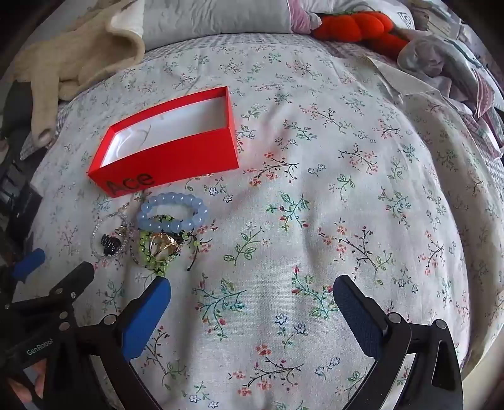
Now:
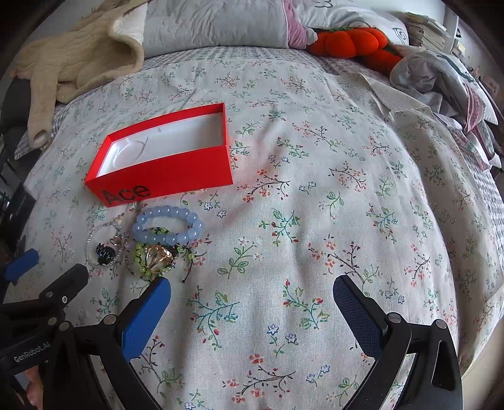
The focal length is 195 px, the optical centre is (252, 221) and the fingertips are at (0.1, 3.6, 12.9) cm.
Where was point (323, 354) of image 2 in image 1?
[333, 345]
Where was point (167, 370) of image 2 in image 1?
[172, 361]
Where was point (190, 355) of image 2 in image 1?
[195, 346]
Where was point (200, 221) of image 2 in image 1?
[205, 207]
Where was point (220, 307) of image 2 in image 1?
[226, 296]
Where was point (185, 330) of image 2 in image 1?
[189, 320]
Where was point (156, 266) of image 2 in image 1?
[161, 254]
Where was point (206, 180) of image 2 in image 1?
[211, 164]
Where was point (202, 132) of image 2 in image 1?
[206, 117]
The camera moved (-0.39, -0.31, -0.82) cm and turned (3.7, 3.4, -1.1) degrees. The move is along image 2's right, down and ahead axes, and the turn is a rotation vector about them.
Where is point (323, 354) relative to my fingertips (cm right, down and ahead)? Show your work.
In image 1: (333, 345)
Lens distortion: too large to triangulate
Estimated depth ≈ 13.3 cm
Right of the camera ≈ 6.1 cm
Down from the camera ≈ 11.5 cm
Offset = (right, down, depth) - fingertips = (6.1, 11.5, 13.3) - (0.1, 3.6, 12.9) = (6.0, 7.9, 0.4) cm
Between the fingers? no
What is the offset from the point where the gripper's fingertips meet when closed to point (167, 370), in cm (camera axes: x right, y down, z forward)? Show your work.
In image 1: (172, 361)
Lens distortion: too large to triangulate
Estimated depth ≈ 11.9 cm
Right of the camera ≈ -7.3 cm
Down from the camera ≈ 12.8 cm
Offset = (right, down, depth) - fingertips = (-7.3, 12.8, 11.9) - (0.1, 3.6, 12.9) = (-7.4, 9.2, -1.0) cm
Between the fingers? no
